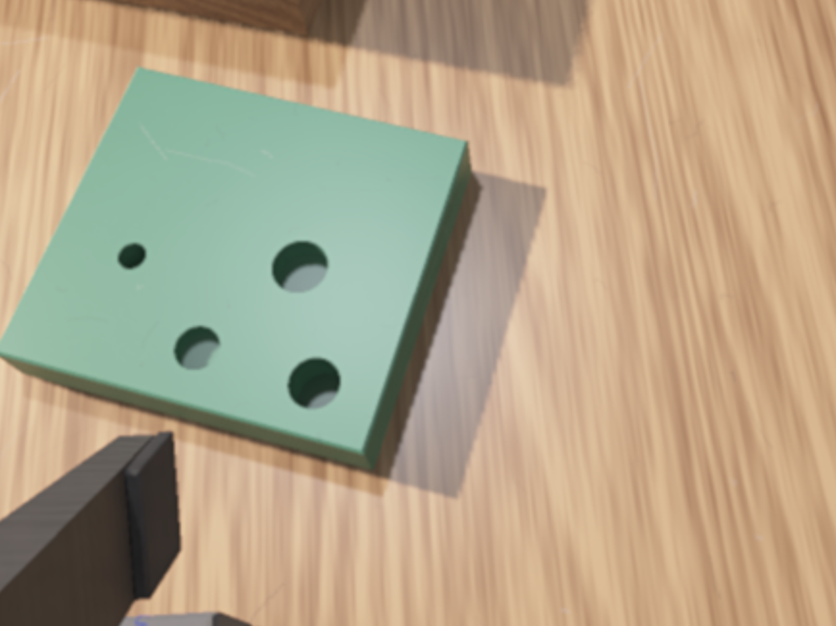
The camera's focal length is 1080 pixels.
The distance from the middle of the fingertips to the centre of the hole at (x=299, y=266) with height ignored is 0.066 m.
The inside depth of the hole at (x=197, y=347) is 0.004 m.
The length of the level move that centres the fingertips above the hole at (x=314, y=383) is 0.048 m.
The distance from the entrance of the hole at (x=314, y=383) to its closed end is 0.010 m.
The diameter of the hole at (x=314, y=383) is 0.010 m.
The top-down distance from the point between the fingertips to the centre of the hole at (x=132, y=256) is 0.093 m.
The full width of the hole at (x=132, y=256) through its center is 0.006 m.
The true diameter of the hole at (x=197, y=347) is 0.009 m.
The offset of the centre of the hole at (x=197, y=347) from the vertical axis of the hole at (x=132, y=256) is 0.024 m.
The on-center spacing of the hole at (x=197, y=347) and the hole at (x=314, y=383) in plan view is 0.023 m.
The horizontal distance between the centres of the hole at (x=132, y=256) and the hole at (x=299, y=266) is 0.033 m.
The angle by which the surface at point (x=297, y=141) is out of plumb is 90 degrees.
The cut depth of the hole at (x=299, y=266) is 0.007 m.
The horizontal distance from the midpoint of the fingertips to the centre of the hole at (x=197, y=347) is 0.071 m.
